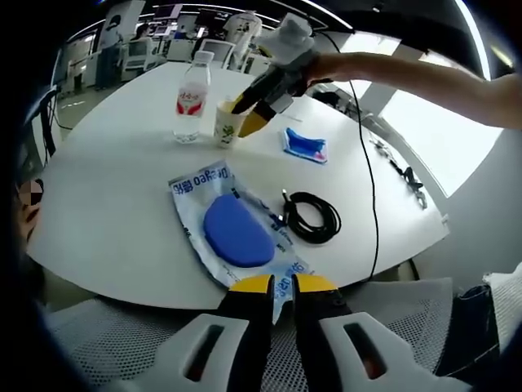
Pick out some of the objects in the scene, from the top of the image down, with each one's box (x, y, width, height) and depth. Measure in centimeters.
clear plastic bottle: [174, 51, 40, 93]; 22.1 cm
mesh office chair: [241, 54, 30, 23]; 231.1 cm
blue tissue packet: [282, 127, 45, 37]; 43.2 cm
white plastic packaging bag: [169, 161, 144, 162]; 21.8 cm
coiled black cable: [283, 189, 59, 55]; 29.8 cm
blue oval case: [203, 194, 72, 74]; 21.1 cm

